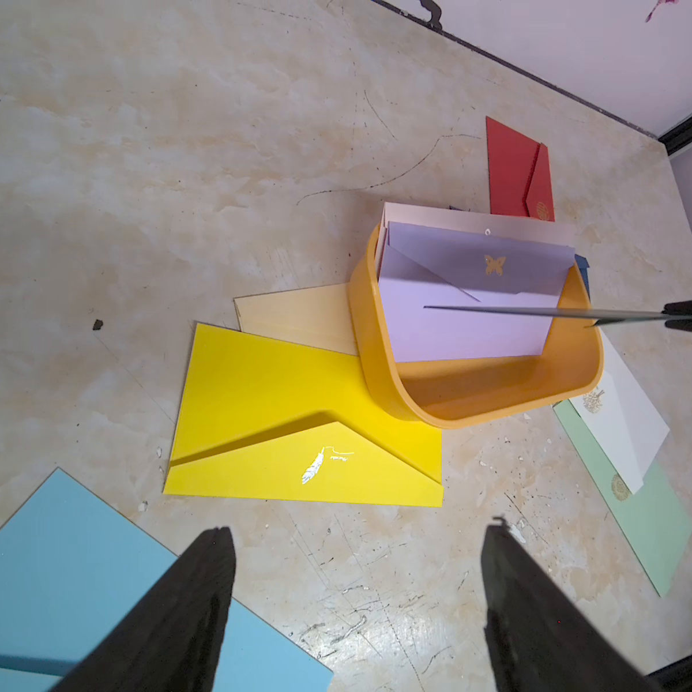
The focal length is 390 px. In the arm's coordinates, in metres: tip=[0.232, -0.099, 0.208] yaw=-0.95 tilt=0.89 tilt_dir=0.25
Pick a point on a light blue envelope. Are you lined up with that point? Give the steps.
Light blue envelope: at (66, 568)
Going straight down, the gripper lands at: (232, 505)
Gap right in the image ~ -0.091 m
Gap up in the image ~ -0.029 m
Image right, in the arm's axes = (cos(yaw), sin(yaw)) = (cos(-0.95), sin(-0.95)) = (0.582, -0.813)
Image up, in the arm's axes = (-sin(yaw), cos(yaw)) = (0.813, 0.582)
Move = gap right * image right + gap up * image up = -0.091 * (0.582, -0.813) + (-0.029) * (0.813, 0.582) = (-0.077, 0.057) m
New position = tip + move = (0.232, -0.099) + (-0.077, 0.057) = (0.155, -0.042) m
Length of the move = sqrt((-0.077)**2 + 0.057**2) = 0.096 m
Lined up (within 0.02 m)? 0.096 >= 0.02, so no
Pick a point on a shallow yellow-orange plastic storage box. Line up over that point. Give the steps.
Shallow yellow-orange plastic storage box: at (443, 392)
Going straight down, the gripper lands at: (232, 505)
Gap right in the image ~ 0.181 m
Gap up in the image ~ 0.086 m
Image right, in the arm's axes = (cos(yaw), sin(yaw)) = (cos(-0.95), sin(-0.95)) = (0.582, -0.813)
Image up, in the arm's axes = (-sin(yaw), cos(yaw)) = (0.813, 0.582)
Move = gap right * image right + gap up * image up = 0.181 * (0.582, -0.813) + 0.086 * (0.813, 0.582) = (0.175, -0.097) m
New position = tip + move = (0.232, -0.099) + (0.175, -0.097) = (0.407, -0.196) m
Length of the move = sqrt(0.175**2 + (-0.097)**2) = 0.200 m
Lined up before the move (within 0.02 m)? 0.200 >= 0.02, so no
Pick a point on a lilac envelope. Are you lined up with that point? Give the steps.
Lilac envelope: at (435, 265)
Going straight down, the gripper lands at: (232, 505)
Gap right in the image ~ 0.133 m
Gap up in the image ~ 0.167 m
Image right, in the arm's axes = (cos(yaw), sin(yaw)) = (cos(-0.95), sin(-0.95)) = (0.582, -0.813)
Image up, in the arm's axes = (-sin(yaw), cos(yaw)) = (0.813, 0.582)
Move = gap right * image right + gap up * image up = 0.133 * (0.582, -0.813) + 0.167 * (0.813, 0.582) = (0.213, -0.011) m
New position = tip + move = (0.232, -0.099) + (0.213, -0.011) = (0.445, -0.110) m
Length of the move = sqrt(0.213**2 + (-0.011)**2) = 0.213 m
Lined up (within 0.02 m)? 0.213 >= 0.02, so no
